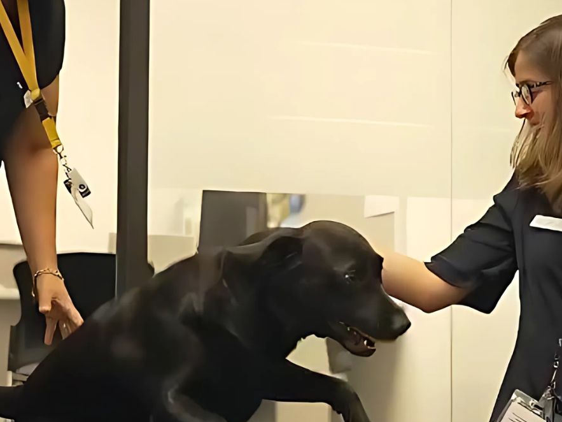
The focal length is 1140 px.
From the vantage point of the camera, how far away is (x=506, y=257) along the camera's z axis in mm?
1929

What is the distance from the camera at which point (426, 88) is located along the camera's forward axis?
9.92 ft

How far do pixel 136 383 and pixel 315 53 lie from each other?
59.4 inches

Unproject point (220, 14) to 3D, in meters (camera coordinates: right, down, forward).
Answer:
(-0.15, -0.49, 2.84)

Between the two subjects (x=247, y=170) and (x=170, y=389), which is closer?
(x=170, y=389)

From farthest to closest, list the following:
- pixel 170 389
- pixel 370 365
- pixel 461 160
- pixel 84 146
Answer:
pixel 84 146, pixel 461 160, pixel 370 365, pixel 170 389

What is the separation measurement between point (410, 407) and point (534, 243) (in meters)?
1.02

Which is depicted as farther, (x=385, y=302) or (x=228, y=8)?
(x=228, y=8)

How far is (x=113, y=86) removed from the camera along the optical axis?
316 cm

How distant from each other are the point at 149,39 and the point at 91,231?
62 centimetres

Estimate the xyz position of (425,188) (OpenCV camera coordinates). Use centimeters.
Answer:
(38, -6, 299)

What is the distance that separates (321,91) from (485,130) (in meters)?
0.50

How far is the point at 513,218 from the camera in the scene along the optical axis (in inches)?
75.4

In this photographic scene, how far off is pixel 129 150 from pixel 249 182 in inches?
11.8

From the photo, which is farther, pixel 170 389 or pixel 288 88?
pixel 288 88

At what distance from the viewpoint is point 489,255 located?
6.32 feet

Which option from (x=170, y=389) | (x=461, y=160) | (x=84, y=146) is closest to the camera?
(x=170, y=389)

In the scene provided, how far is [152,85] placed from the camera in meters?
2.78

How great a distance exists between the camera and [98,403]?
5.23ft

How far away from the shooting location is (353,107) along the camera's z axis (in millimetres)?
2939

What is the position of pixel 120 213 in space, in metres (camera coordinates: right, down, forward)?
(-0.38, 0.01, 2.74)

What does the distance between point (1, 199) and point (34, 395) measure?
0.66 m

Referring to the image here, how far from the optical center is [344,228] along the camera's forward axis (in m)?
1.62
